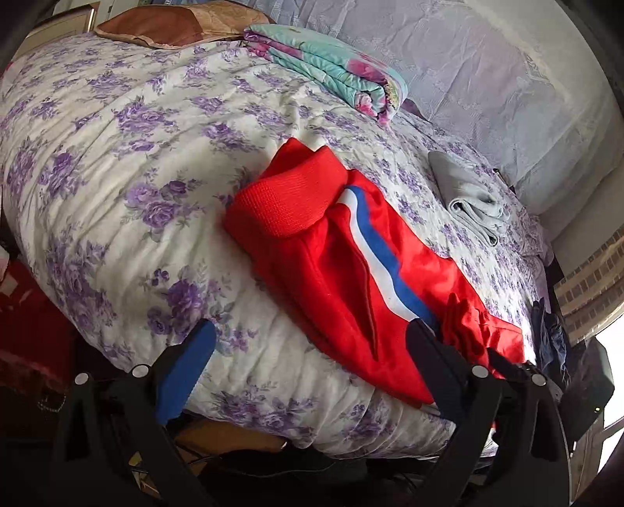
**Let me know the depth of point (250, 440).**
6.2 in

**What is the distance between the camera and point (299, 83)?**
15.4 in

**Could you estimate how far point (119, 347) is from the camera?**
4.1 in

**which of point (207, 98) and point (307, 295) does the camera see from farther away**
Point (207, 98)

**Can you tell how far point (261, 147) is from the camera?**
8.4 in

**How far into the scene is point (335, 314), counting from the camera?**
4.6 in

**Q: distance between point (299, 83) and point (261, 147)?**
11.8 in

